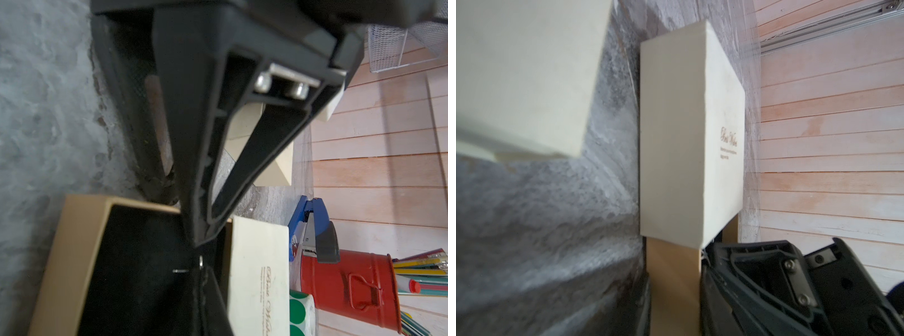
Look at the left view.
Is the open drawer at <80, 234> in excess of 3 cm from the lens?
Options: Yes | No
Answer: Yes
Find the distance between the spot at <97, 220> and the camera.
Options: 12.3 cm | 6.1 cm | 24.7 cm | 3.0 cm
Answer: 6.1 cm
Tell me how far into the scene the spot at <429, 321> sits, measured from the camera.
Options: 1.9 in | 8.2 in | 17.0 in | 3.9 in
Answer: 17.0 in
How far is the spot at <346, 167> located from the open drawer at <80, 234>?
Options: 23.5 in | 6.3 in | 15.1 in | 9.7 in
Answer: 23.5 in
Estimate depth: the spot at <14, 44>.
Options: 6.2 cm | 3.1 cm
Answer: 6.2 cm
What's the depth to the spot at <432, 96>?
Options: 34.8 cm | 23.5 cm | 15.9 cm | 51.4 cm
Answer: 51.4 cm
